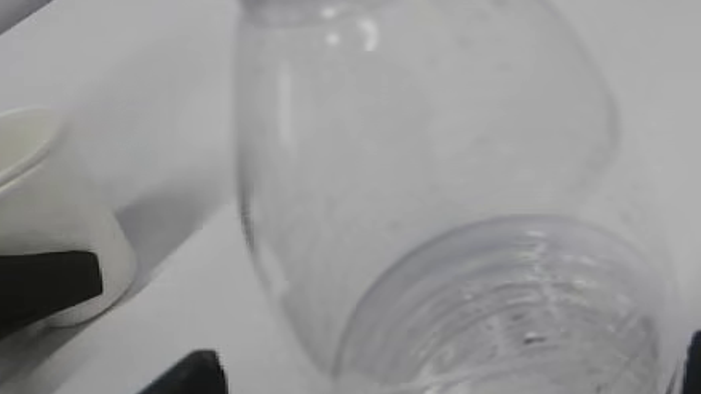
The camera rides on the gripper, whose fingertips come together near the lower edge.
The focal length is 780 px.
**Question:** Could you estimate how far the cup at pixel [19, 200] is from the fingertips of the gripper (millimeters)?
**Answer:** 297 millimeters

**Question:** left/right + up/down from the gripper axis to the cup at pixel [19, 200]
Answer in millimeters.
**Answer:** left: 186 millimeters, down: 59 millimeters

